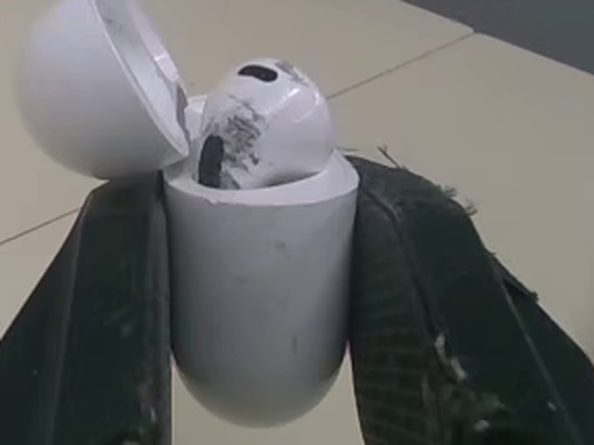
pixel of the white earbud case ... x=255, y=278
camera-nearest of the surface at x=110, y=214 and the surface at x=450, y=56 ... The surface at x=110, y=214
the surface at x=160, y=125 depth from viewpoint ... 8 centimetres
case lid in view ... True
